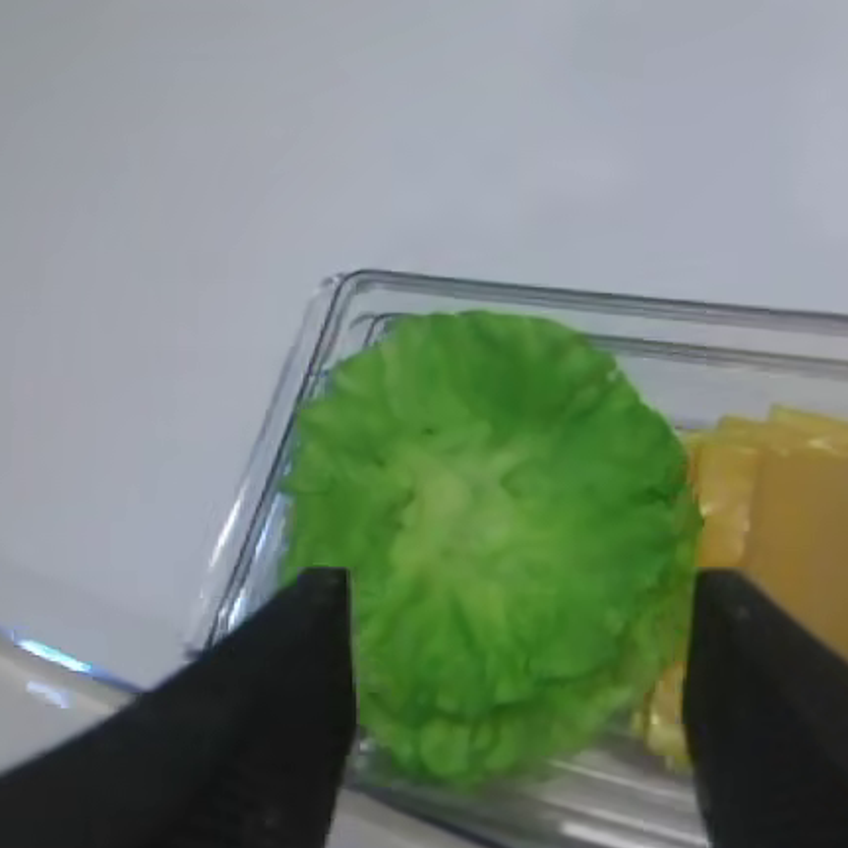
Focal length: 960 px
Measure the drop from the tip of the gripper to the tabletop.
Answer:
About 16.9 cm.
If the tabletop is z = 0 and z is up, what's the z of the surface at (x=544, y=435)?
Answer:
About 3.9 cm.
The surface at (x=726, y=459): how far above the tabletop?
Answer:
About 3.3 cm.
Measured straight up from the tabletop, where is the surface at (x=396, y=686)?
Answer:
About 4.7 cm.
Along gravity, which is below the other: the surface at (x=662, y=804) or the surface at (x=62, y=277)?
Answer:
The surface at (x=62, y=277).
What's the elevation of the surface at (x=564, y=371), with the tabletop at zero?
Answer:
About 4.6 cm.
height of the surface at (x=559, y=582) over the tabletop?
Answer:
About 3.8 cm.
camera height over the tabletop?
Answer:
About 28.8 cm.
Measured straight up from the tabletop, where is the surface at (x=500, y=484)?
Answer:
About 3.8 cm.
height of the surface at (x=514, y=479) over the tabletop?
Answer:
About 3.8 cm.
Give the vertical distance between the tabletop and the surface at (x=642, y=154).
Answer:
About 0.0 cm.
